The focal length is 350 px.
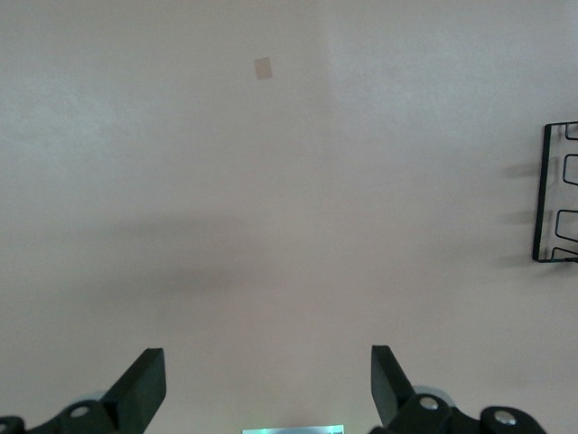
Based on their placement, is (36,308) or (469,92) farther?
(36,308)

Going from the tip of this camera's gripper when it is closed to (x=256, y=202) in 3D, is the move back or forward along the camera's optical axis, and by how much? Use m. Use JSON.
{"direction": "forward", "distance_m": 0.407}

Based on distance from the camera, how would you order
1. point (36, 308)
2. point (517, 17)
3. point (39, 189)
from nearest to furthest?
point (517, 17)
point (39, 189)
point (36, 308)

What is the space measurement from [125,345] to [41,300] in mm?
163

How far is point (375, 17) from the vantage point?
513 millimetres

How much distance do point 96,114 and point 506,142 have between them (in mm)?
646

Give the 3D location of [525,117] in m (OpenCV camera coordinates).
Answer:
(0.364, -0.161, 0.541)

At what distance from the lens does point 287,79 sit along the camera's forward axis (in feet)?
1.742

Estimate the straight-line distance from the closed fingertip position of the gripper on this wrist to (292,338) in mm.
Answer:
480

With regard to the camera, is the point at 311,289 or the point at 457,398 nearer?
the point at 311,289

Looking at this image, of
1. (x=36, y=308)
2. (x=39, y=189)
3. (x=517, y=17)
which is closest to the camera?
(x=517, y=17)

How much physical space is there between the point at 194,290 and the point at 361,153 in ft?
1.190

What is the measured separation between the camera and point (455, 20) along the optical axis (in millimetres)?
513

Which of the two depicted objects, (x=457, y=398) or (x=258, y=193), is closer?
(x=258, y=193)

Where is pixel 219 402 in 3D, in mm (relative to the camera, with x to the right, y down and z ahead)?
(-136, 339, 650)

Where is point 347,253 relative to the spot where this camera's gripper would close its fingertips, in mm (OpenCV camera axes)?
(103, -7, 424)

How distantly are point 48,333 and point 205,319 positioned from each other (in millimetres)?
286

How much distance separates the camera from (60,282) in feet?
1.973

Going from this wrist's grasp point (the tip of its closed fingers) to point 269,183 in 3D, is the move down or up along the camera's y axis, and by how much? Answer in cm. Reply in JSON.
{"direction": "up", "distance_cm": 12.2}

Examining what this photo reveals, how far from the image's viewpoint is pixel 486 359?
2.061ft

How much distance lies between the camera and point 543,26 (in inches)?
20.24

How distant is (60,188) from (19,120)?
11.8cm

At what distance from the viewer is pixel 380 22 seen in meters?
0.514

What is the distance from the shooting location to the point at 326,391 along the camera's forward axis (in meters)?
0.642

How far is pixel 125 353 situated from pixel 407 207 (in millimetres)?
560

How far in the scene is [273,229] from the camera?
580 millimetres

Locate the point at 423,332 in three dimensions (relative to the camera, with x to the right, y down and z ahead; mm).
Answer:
(233, 197, 618)
